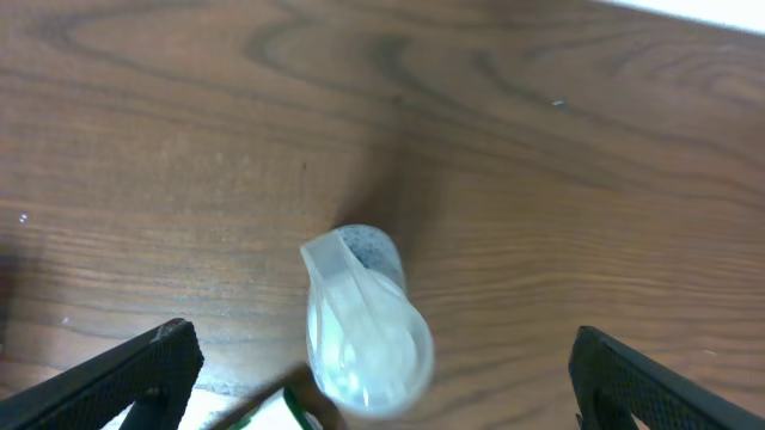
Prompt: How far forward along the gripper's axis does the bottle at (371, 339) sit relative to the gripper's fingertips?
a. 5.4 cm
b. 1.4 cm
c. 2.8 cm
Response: b

